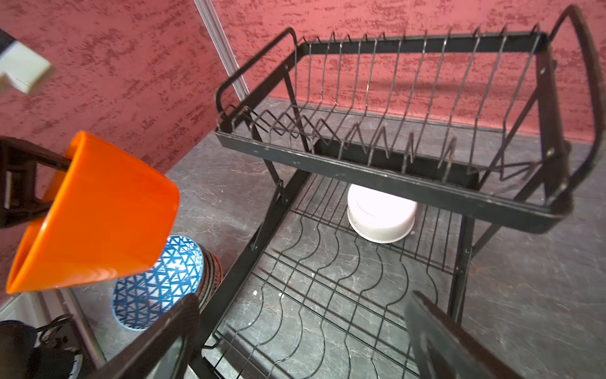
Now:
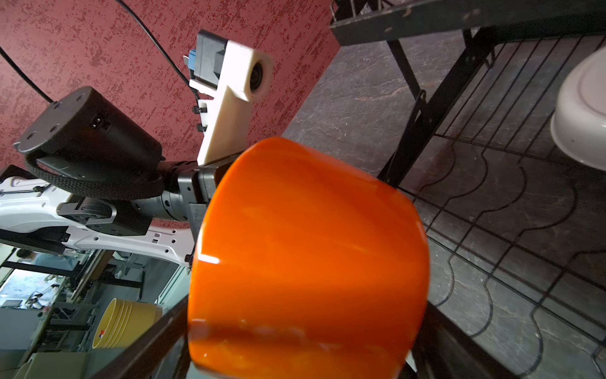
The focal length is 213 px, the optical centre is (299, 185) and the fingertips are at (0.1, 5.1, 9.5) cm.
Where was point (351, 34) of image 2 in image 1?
[231, 143]
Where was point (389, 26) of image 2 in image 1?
[256, 150]
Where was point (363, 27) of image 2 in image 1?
[239, 143]
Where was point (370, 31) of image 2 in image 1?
[244, 147]
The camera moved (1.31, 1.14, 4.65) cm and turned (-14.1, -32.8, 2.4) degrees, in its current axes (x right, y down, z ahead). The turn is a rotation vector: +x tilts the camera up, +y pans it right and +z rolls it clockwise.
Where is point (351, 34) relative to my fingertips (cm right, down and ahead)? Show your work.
In image 1: (231, 143)
Lens distortion: small, but non-square pixels can throw off triangulation
Depth by eye ≈ 15.8 cm
Right of the camera ≈ 3.9 cm
Down from the camera ≈ -10.5 cm
From the fingertips = (right, down, depth) - fingertips = (3.9, -10.5, 15.8) - (0.1, 5.1, 9.5) = (3.8, -15.6, 6.3) cm
Between the fingers? no
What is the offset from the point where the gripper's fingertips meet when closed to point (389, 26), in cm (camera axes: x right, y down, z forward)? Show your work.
In image 1: (256, 150)
Lens distortion: small, but non-square pixels can throw off triangulation
Depth by eye ≈ 13.1 cm
Right of the camera ≈ 5.6 cm
Down from the camera ≈ -9.1 cm
From the fingertips = (right, down, depth) - fingertips = (5.6, -9.1, 13.1) - (0.1, 5.1, 9.5) = (5.5, -14.2, 3.6) cm
Between the fingers? no
